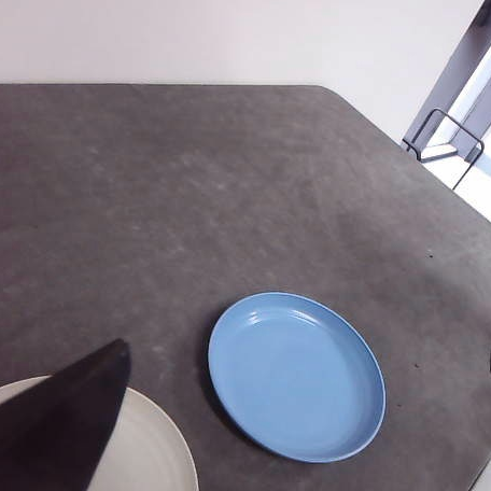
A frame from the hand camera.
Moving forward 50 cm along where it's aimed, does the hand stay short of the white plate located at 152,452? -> No
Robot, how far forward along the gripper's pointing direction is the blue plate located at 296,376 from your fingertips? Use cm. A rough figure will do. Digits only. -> 33
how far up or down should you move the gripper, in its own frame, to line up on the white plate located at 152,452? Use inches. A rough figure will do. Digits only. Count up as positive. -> -10
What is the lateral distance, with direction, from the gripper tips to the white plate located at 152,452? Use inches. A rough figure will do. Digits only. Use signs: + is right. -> -5
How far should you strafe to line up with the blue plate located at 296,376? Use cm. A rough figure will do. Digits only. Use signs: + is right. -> -2
